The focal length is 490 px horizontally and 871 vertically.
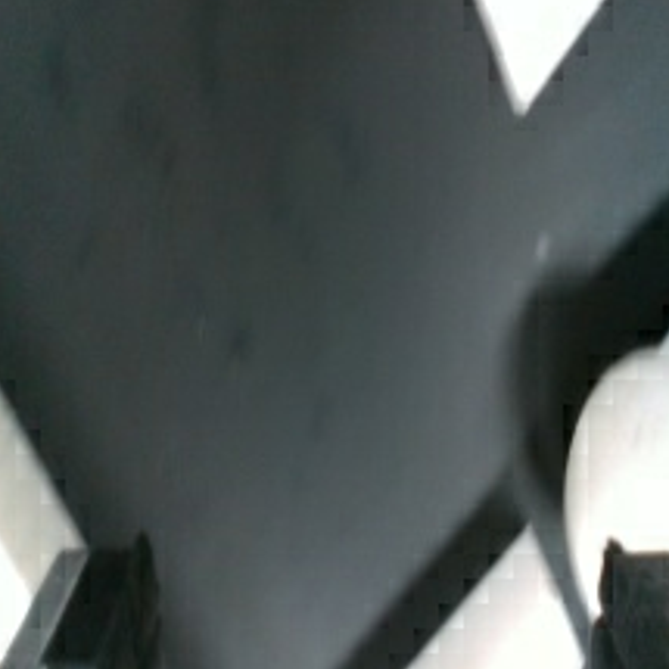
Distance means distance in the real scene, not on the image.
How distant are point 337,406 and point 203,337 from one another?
0.182 ft

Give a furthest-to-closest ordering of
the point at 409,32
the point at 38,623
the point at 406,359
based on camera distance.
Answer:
the point at 406,359 > the point at 409,32 > the point at 38,623

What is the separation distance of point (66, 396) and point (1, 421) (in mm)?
23

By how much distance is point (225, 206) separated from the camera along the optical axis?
0.187 meters

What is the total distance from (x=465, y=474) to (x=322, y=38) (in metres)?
0.115

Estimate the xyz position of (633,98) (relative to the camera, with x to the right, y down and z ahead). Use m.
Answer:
(0.112, -0.050, 0.183)

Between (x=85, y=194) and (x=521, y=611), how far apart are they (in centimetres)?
18.8

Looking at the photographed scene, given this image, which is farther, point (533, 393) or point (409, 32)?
point (533, 393)

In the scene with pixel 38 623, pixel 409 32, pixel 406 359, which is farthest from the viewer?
pixel 406 359

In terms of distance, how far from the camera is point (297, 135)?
18.3 centimetres

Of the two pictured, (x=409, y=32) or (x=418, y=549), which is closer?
(x=409, y=32)

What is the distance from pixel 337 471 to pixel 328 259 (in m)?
0.051

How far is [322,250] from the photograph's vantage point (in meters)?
0.190

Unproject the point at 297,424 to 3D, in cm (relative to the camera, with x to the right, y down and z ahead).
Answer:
(-1.5, 2.1, 20.2)

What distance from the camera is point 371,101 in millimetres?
181

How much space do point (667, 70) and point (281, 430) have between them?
16.7 cm

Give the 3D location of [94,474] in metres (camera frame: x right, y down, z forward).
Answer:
(-0.098, 0.032, 0.204)

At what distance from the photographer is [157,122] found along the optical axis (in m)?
0.181

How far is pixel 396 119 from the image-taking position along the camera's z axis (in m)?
0.182

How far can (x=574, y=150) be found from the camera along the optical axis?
0.609 feet

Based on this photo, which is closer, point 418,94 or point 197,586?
point 418,94

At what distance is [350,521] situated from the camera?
0.689 ft

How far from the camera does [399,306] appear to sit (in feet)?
0.638
